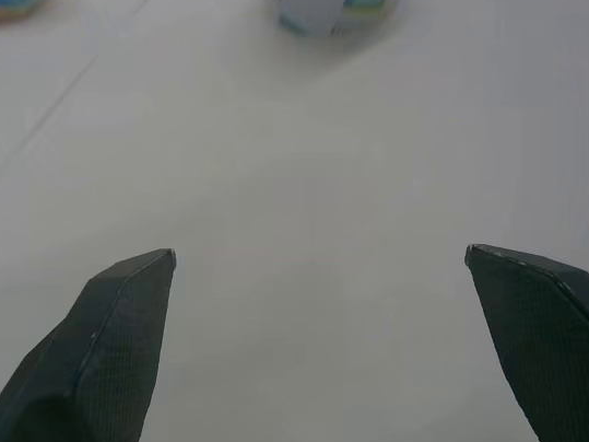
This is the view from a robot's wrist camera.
Q: How far away does pixel <551, 400> sit from the point where this was shot? Roughly is fine.
A: ~7 centimetres.
Q: How far away does pixel <10, 4> sit from the point where this was shot? Roughly is fine.
A: ~34 centimetres.
Q: How far away does pixel <27, 9> sit from the point where this was shot? Roughly is fine.
A: ~35 centimetres.
Q: How far away does pixel <563, 359> sit from the point where this was shot? Roughly is fine.
A: ~7 centimetres.
Q: How far away does pixel <25, 381> sit from the point where this was shot? Roughly is fine.
A: ~5 centimetres.
Q: How far away does pixel <279, 15> sit from the point where this was shot? Roughly is fine.
A: ~29 centimetres.
Q: Taking depth into account, what's the distance between pixel <27, 9> and pixel <61, 323>? Roughly is fine.
A: ~39 centimetres.
